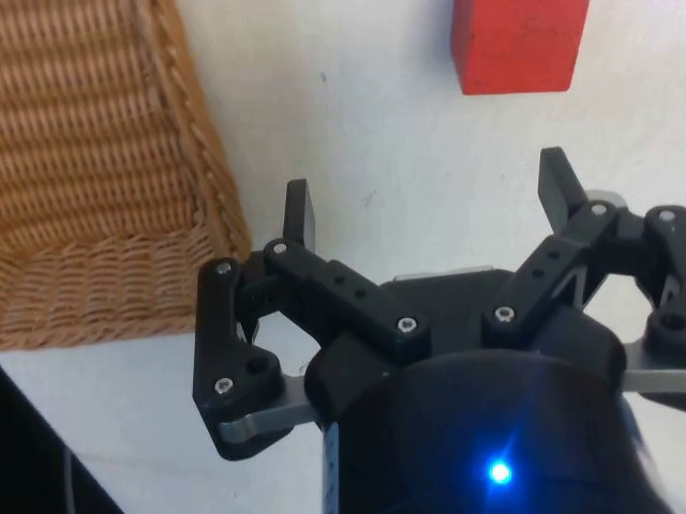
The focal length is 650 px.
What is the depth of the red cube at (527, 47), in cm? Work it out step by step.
Physical size ~ 5.8 cm
Opposite edges: (452, 47), (578, 47)
Size in the image = 578 - 452 = 126 px
Depth = focal length * physical size / size in the image = 650 * 5.8 / 126 = 29.9 cm
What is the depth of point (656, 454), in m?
0.61
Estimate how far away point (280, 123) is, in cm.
36.5
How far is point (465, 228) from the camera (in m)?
0.42
